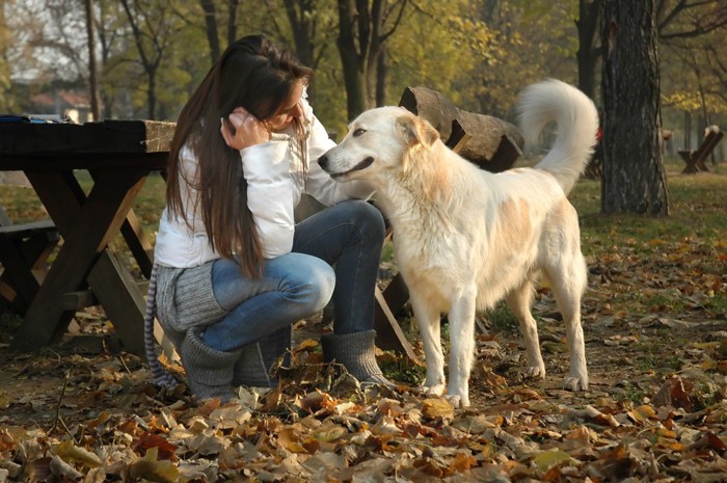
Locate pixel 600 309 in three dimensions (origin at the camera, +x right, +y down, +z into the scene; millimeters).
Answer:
(1702, 484, 6266)

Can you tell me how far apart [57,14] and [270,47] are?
36450 mm

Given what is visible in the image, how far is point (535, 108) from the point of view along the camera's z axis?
16.2ft

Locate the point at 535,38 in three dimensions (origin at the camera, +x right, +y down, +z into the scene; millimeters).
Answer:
(8708, -10260, 44250)

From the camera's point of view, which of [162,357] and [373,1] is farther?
[373,1]

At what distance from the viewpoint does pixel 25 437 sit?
3.22 m

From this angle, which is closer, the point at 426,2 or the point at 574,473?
the point at 574,473

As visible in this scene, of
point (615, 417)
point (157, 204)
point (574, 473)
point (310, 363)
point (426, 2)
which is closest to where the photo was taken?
point (574, 473)

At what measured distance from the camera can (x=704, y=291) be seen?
668cm

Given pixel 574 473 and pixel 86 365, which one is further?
pixel 86 365

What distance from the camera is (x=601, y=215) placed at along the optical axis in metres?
11.3

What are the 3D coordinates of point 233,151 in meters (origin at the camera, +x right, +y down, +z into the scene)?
(-0.55, -0.38, 3.68)

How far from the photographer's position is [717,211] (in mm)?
12922

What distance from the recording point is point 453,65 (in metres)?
27.1

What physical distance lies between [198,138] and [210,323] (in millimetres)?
805

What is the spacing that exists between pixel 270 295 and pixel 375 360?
0.77 m

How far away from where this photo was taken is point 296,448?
3.02 metres

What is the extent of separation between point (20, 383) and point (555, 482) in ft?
9.65

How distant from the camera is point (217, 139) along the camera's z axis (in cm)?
365

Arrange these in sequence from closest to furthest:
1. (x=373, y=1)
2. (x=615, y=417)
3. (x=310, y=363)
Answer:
1. (x=615, y=417)
2. (x=310, y=363)
3. (x=373, y=1)

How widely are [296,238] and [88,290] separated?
1513 mm

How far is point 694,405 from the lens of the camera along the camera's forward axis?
12.4 ft

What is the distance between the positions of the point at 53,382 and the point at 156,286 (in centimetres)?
109
